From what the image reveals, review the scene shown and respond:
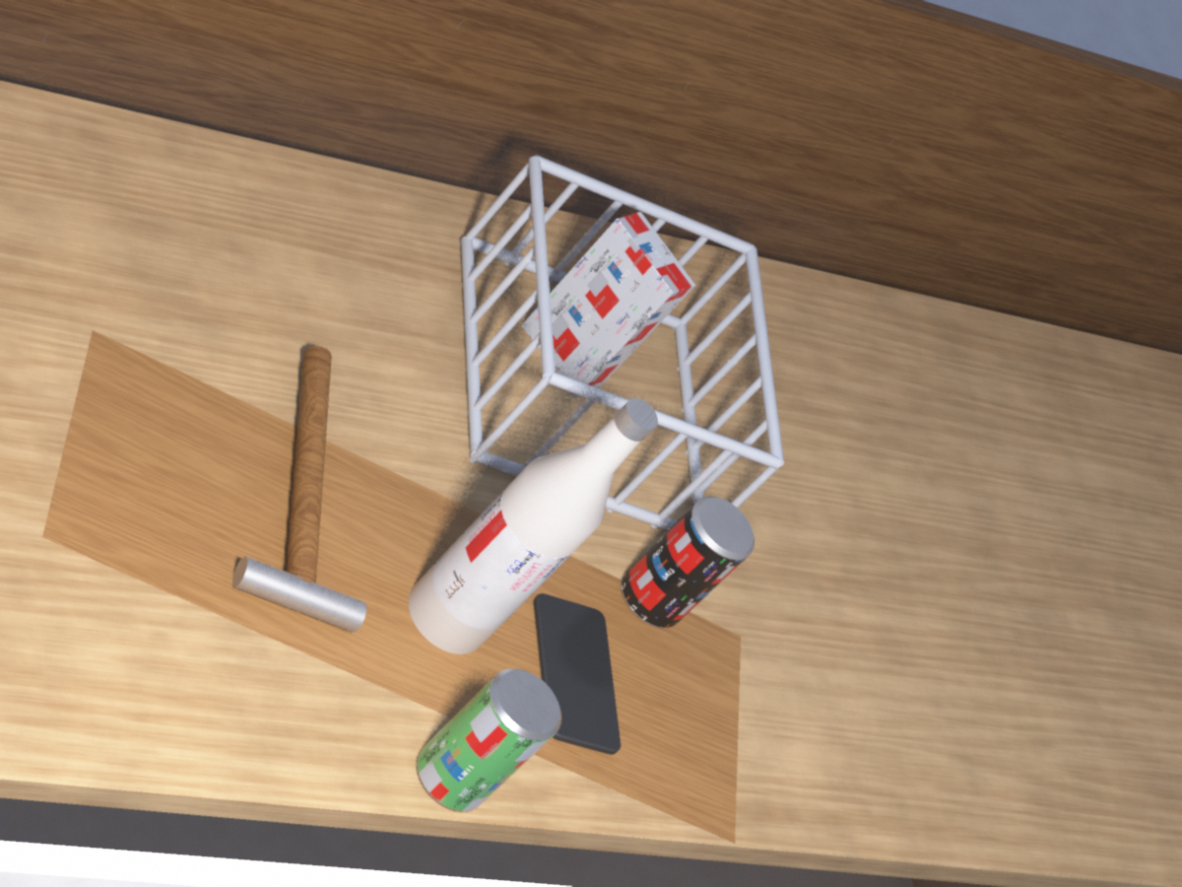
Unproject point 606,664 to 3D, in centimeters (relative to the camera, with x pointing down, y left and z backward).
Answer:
(19.2, -1.3, -268.4)

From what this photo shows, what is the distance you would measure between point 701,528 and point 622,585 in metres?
0.117

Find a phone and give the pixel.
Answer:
(578, 672)

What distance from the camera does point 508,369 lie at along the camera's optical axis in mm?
2742

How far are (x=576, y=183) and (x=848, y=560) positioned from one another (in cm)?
45.3

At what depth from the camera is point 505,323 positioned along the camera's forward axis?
109.33 inches

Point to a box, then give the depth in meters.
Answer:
[612, 301], 2.827 meters

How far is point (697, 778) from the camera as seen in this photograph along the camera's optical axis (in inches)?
105.42

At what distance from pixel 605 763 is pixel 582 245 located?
0.552 m

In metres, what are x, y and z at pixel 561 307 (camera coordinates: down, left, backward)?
(-0.126, 0.027, -2.866)

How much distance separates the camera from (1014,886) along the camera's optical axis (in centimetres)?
287.1

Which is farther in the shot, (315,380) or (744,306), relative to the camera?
(744,306)

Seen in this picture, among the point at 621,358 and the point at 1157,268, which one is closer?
the point at 621,358

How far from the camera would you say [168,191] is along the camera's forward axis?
2.738 metres

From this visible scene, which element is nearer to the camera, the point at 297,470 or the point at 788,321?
the point at 297,470

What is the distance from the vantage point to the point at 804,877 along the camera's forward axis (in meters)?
3.883

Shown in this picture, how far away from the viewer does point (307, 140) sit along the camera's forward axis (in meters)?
2.970

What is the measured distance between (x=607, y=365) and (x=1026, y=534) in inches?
21.85

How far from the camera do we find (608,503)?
2.807 m
